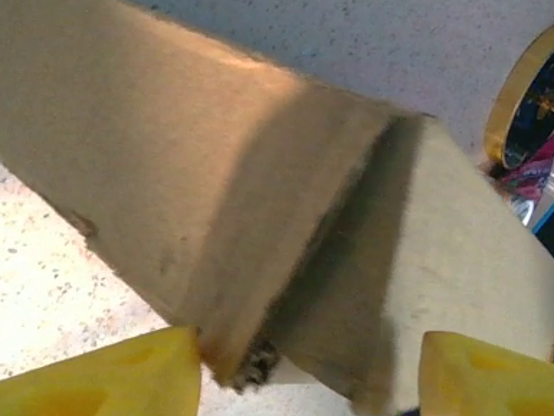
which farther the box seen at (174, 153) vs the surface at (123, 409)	the box seen at (174, 153)
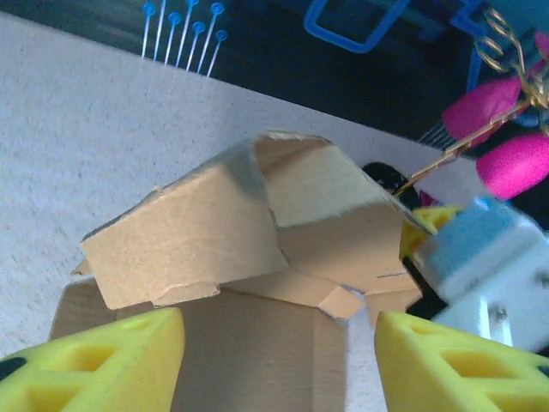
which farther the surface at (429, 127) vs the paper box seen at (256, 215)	the surface at (429, 127)
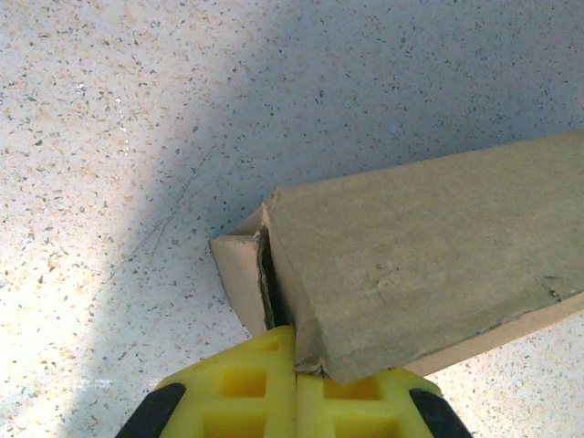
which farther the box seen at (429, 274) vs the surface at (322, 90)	the surface at (322, 90)
